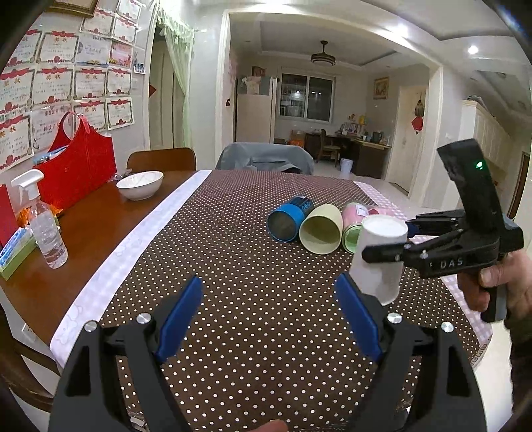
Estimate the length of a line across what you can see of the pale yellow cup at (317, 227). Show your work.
True size ≈ 8.3 cm
Endpoints: (300, 225), (342, 232)
Apparent size = sqrt((342 - 300)^2 + (232 - 225)^2) = 43 px
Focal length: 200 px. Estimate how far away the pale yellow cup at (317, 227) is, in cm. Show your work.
Distance from the camera = focal length * true size / apparent size = 200 * 8.3 / 43 = 38.6 cm
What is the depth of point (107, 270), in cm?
28.5
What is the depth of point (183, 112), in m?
2.011
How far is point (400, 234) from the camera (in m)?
0.166
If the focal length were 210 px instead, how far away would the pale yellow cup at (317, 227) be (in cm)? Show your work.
Distance from the camera = focal length * true size / apparent size = 210 * 8.3 / 43 = 40.5 cm
